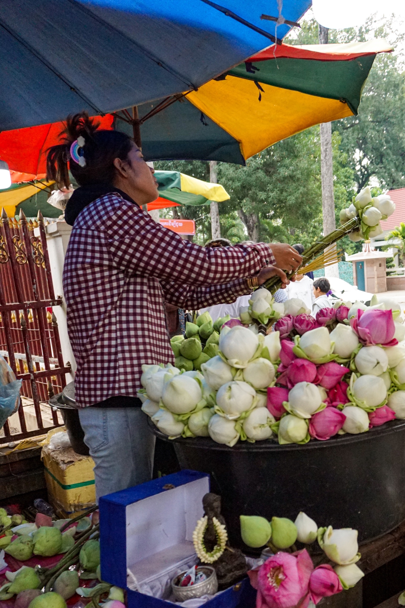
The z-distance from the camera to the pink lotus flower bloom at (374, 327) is 6.2 feet.
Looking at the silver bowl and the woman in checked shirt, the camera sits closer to the silver bowl.
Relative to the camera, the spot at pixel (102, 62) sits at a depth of 9.8 feet.
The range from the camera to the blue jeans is 7.4 feet.
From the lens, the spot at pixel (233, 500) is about 6.3 feet away.
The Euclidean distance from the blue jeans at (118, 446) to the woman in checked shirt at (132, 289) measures 1.5 feet.
